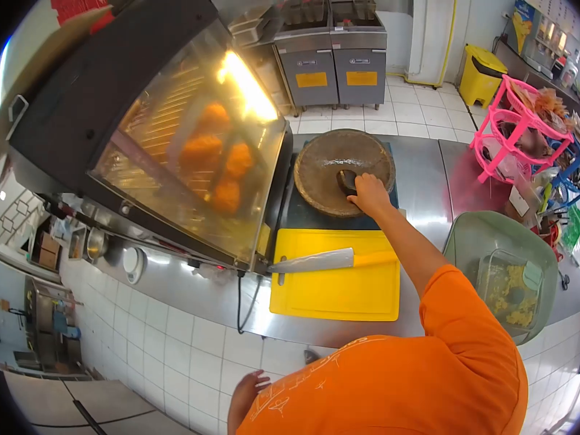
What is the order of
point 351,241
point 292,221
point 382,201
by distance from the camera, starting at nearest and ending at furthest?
point 382,201, point 351,241, point 292,221

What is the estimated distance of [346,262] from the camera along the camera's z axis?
55.9 cm

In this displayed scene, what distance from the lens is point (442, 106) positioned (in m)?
1.67

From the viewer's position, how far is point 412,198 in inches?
23.73

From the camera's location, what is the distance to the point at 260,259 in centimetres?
57.2

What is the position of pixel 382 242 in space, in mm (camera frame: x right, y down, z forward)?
(251, 70, 566)

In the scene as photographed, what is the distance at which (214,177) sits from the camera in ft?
1.32

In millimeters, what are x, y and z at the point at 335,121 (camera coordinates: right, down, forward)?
(413, -892, 1891)

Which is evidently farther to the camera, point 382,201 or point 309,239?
point 309,239

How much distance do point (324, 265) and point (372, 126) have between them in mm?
1638

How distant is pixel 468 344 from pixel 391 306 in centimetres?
34.5

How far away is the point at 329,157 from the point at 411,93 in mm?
1937

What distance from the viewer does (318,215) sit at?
672 mm

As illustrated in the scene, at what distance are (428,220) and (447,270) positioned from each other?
305 millimetres

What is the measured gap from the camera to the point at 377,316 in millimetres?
498

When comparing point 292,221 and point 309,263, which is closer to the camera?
point 309,263

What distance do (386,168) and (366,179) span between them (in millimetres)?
118

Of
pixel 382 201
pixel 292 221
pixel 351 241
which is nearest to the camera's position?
pixel 382 201

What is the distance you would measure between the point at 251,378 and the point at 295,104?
1989mm

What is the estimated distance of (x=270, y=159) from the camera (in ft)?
1.96

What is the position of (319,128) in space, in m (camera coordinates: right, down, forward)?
(0.257, -0.811, 1.899)

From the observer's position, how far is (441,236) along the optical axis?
0.53 m

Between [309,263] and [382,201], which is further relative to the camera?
[309,263]
